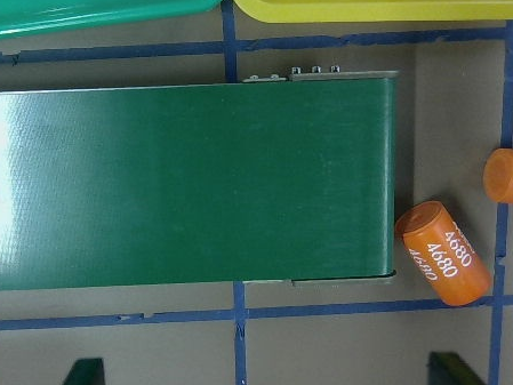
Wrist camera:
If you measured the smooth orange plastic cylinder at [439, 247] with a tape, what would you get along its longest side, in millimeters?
Roughly 90 mm.
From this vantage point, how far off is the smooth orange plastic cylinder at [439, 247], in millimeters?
Roughly 431 mm.
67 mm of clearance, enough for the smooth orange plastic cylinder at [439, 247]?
Yes.
